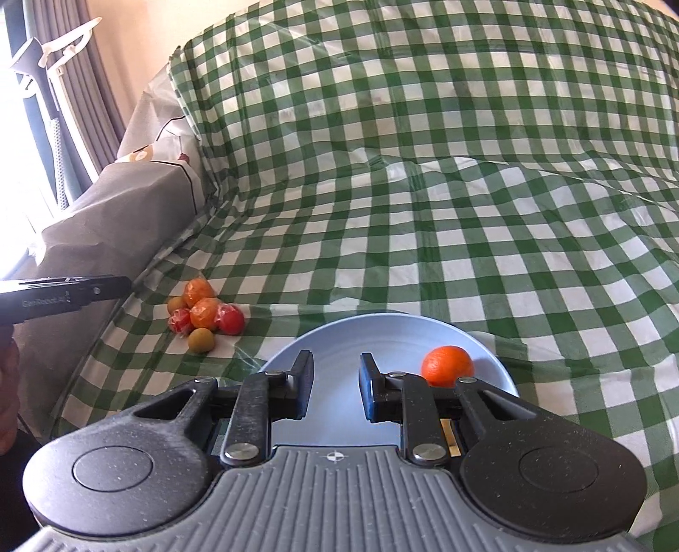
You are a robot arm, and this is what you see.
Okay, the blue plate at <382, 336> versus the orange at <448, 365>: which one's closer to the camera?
orange
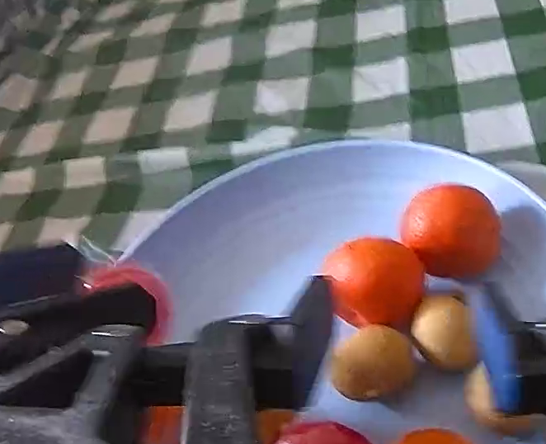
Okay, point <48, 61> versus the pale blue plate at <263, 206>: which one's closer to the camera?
pale blue plate at <263, 206>
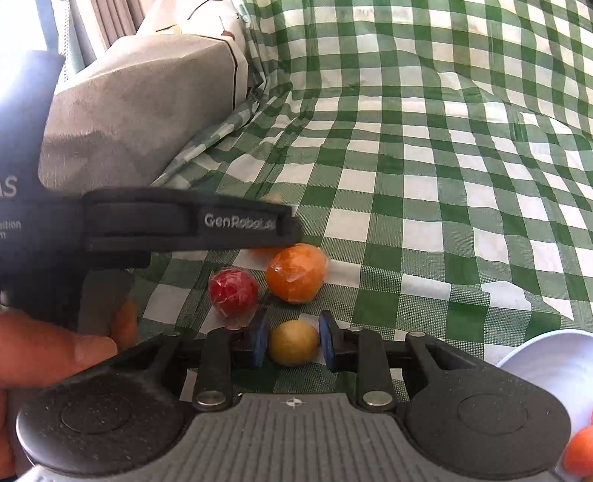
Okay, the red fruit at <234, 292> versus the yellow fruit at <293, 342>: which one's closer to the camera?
yellow fruit
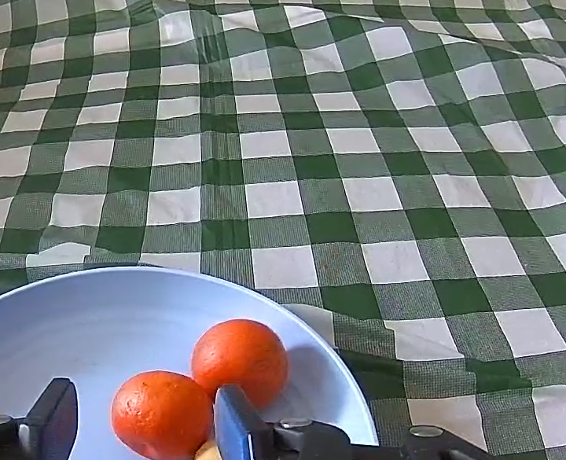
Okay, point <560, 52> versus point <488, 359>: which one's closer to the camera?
point <488, 359>
